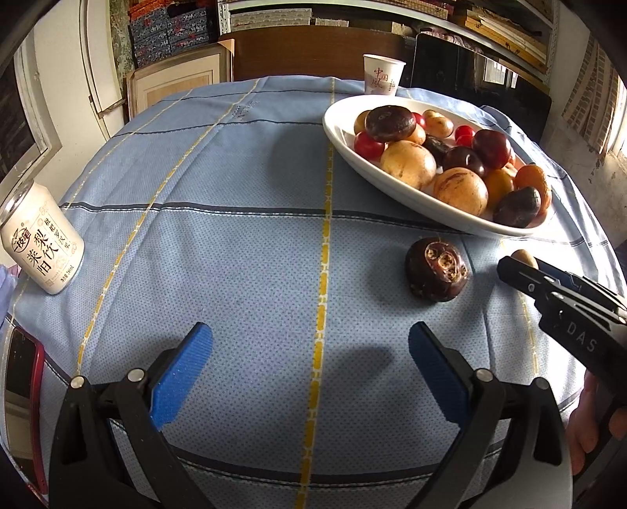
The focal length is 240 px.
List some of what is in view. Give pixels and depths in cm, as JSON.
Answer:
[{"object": "tablecloth", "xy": [235, 235], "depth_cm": 16.0}, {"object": "dark fruit", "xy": [435, 269], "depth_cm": 11.9}]

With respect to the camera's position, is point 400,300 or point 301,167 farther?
point 301,167

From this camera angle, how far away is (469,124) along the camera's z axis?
0.811 ft

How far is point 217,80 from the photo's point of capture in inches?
34.04

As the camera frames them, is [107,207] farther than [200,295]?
Yes

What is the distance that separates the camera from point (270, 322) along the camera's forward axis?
125 millimetres

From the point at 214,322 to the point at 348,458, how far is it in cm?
10.1

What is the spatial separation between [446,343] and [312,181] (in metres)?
0.156

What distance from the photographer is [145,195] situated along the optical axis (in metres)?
0.187

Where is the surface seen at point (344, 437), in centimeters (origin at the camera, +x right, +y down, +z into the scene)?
(1.6, 8.5, 9.0)

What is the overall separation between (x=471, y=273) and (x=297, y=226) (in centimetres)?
12.9

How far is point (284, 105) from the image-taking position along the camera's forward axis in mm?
308

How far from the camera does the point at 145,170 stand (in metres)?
0.213

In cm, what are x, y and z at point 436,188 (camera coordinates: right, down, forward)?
(9.4, -5.2, 15.6)

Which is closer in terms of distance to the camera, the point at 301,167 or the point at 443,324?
the point at 443,324

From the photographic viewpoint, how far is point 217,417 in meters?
0.093

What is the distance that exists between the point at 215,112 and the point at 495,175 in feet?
1.228

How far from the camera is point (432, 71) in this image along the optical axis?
768 millimetres
